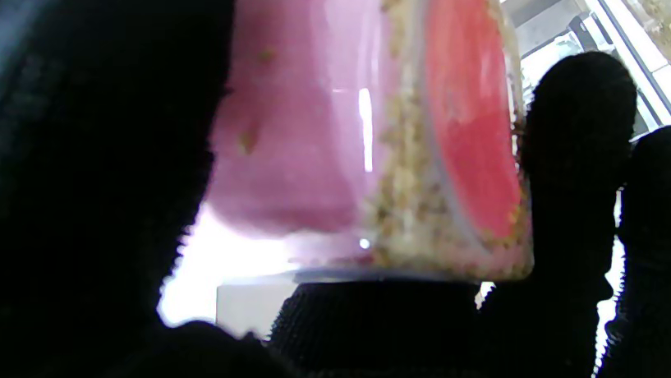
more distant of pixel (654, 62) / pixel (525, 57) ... pixel (525, 57)
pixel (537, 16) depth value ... 28 in
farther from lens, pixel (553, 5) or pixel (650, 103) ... pixel (553, 5)
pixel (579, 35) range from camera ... 26 in
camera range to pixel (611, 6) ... 24 in
